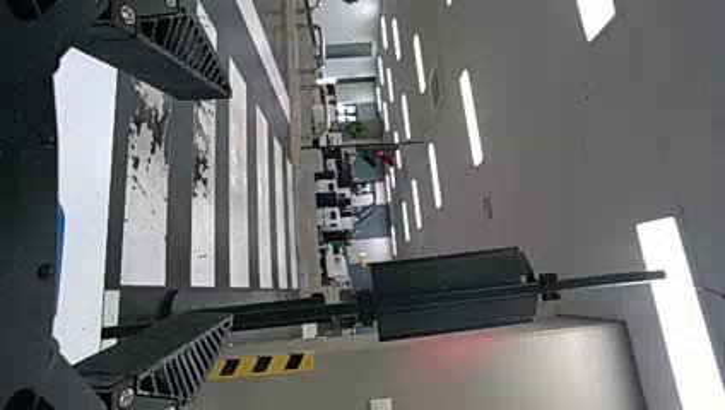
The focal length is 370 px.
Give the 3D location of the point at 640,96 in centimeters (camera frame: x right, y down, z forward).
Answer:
(158.7, -62.4, 213.9)

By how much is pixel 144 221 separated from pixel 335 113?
20.458 feet

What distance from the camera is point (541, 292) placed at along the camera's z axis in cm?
159.9

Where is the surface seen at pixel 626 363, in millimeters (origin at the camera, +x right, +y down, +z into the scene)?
(1555, 960, 2207)

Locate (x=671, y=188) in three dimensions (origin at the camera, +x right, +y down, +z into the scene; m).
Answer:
(1.618, -0.079, 1.959)

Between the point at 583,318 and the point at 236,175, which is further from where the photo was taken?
the point at 236,175

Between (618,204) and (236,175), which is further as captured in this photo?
(236,175)

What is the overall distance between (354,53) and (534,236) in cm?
583.9

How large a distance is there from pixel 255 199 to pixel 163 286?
2.04 metres

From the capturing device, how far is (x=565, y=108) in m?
2.85

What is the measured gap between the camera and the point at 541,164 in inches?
125.23

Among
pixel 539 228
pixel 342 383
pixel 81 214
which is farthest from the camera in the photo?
pixel 539 228

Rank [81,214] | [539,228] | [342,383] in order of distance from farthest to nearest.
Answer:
1. [539,228]
2. [342,383]
3. [81,214]

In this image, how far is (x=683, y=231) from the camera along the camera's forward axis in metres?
1.90

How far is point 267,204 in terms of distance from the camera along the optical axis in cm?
451.8

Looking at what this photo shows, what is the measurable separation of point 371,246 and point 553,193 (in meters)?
5.26

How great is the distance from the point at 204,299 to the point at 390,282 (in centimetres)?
157.1

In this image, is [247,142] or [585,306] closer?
[585,306]

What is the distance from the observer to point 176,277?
87.63 inches

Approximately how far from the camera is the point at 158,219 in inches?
82.31

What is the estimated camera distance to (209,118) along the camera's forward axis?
2.94 metres

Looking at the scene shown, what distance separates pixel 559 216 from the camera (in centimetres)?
294.4

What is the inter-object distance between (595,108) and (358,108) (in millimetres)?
5794
